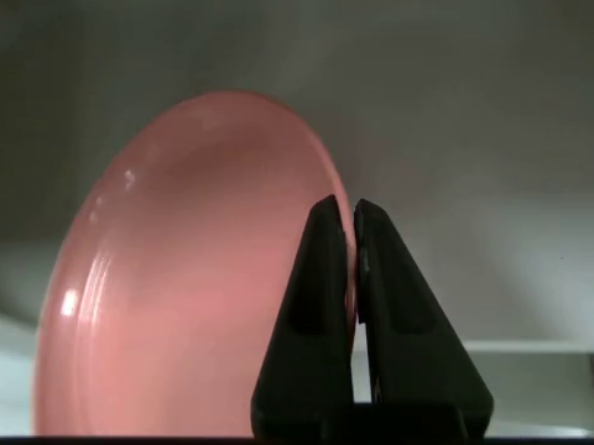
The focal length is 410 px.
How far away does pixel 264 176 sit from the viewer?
0.150 meters

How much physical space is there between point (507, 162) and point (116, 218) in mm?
204

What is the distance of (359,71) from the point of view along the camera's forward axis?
10.59 inches

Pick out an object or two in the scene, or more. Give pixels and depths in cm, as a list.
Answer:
- plate (185, 258): 16.9 cm

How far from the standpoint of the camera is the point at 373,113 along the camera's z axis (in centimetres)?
26.5

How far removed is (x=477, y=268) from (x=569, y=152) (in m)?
0.085

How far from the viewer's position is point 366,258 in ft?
0.323

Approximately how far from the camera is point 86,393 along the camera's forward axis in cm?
17.4

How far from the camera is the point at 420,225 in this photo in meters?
0.216

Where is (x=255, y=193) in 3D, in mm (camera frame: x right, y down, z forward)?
(-16, -11, 152)

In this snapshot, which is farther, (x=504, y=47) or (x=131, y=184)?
(x=504, y=47)

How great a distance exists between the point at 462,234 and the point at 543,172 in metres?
0.056

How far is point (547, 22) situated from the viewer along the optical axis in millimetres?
251

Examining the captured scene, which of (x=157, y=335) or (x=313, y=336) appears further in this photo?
(x=157, y=335)

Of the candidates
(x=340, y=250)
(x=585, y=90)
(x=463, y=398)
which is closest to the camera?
(x=463, y=398)

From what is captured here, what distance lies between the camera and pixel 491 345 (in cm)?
17.5

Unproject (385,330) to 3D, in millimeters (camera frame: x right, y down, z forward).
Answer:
(17, 22, 79)

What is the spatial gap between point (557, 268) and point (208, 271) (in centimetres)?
15.7
